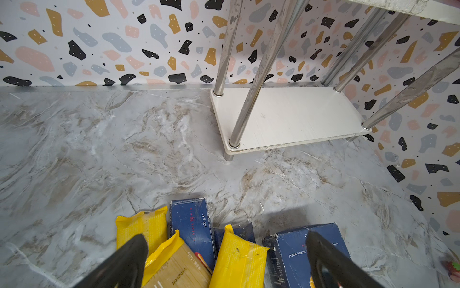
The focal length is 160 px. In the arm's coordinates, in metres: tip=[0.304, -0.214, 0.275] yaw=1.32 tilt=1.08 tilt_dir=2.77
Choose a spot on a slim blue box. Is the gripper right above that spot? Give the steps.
Slim blue box: pixel (192, 224)
Where the gripper would land: (198, 258)
Offset right in the picture ~ -0.015 m
Offset up in the picture ~ 0.050 m
Picture right, in the arm's axes = (cos(yaw), sin(yaw)) = (cos(1.32), sin(1.32)) = (0.248, 0.969)
Picture up, in the arm's axes = (-sin(yaw), cos(yaw)) = (-0.969, 0.248)
Move = offset right * picture right + offset up * picture up = -0.015 * (0.248, 0.969) + 0.050 * (-0.969, 0.248) = (-0.052, -0.002) m
Target = tip + move = (0.304, -0.214) + (-0.052, -0.002) = (0.252, -0.216) m
Distance to move = sqrt((-0.052)**2 + (-0.002)**2) = 0.052 m
Lined up (within 0.02 m)? 0.052 >= 0.02, so no
